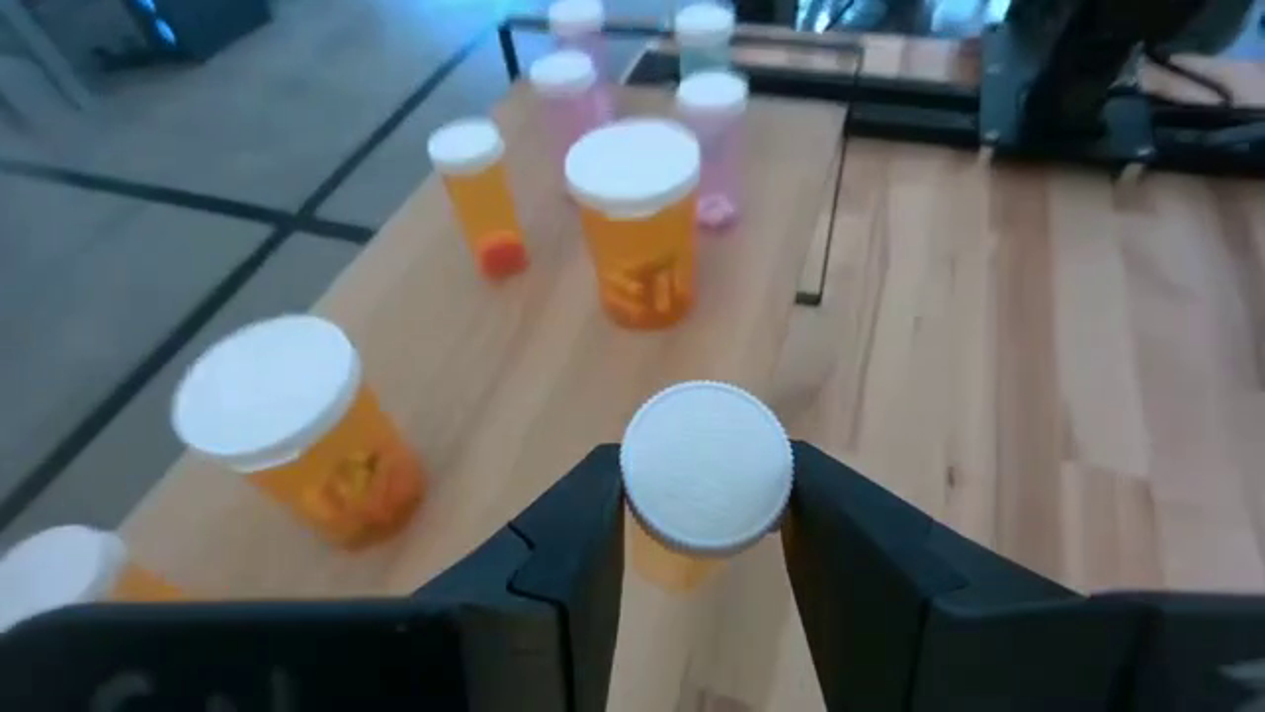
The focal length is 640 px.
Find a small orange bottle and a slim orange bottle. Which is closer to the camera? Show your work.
Small orange bottle: at (68, 566), depth ≈ 14.4 cm
Slim orange bottle: at (463, 147), depth ≈ 23.6 cm
Comparison: 14.4 < 23.6
Closer: small orange bottle
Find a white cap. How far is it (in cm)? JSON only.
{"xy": [265, 392], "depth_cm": 16.4}
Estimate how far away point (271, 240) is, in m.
1.91
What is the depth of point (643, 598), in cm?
18.9
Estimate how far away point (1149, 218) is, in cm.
47.5
